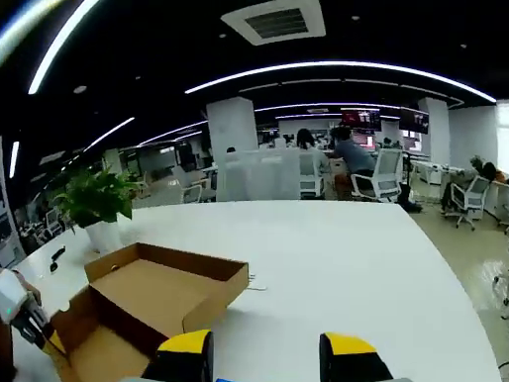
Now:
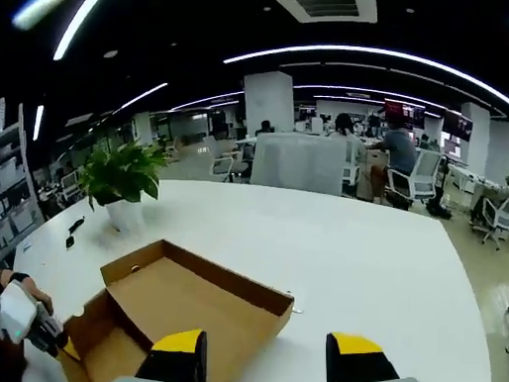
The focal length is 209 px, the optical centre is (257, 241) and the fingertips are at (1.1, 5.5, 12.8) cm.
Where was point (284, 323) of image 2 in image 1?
[244, 287]
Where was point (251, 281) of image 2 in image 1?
[213, 257]
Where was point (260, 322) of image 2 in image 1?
[221, 290]
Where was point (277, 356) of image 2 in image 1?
[246, 327]
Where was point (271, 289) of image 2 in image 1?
[229, 260]
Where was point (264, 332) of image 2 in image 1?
[224, 297]
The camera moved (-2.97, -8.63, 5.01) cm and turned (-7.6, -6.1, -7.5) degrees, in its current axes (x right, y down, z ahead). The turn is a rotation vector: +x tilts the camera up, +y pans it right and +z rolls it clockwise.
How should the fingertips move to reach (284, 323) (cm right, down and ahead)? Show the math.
In image 1: (244, 287)
Lens distortion: too large to triangulate
Depth by eye ≈ 26.9 cm
Right of the camera ≈ 3.7 cm
Down from the camera ≈ 11.4 cm
From the fingertips = (right, down, depth) - fingertips = (3.7, 11.4, 26.9) - (1.1, 5.5, 12.8) = (2.6, 5.9, 14.1) cm
Between the fingers? no
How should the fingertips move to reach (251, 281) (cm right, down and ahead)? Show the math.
In image 1: (213, 257)
Lens distortion: small
With the camera's turn undone = (213, 257) rotated by (7.6, 6.1, 7.5) degrees = (236, 225)
Disparity in y = 225 - 281 = -56 px
Pixels from centre = 225 - 241 = -16 px
Depth = (focal length · move down - pixels from centre · move ahead) / disparity = (209 · (-8.63) - (-16) · 5.01) / (-56) = (-1803.67 - (-80.16)) / (-56) = -1723.51 / (-56) = 30.8 cm
Right of the camera = (x - centre x) · depth / focal length = (251 - 257) · 30.8 / 209 = -0.9 cm
Down from the camera = (y - centre y) · depth / focal length = (281 - 241) · 30.8 / 209 = 5.9 cm
From the fingertips = (right, down, depth) - fingertips = (-0.9, 5.9, 30.8) - (1.1, 5.5, 12.8) = (-2.0, 0.4, 18.0) cm
Between the fingers? no
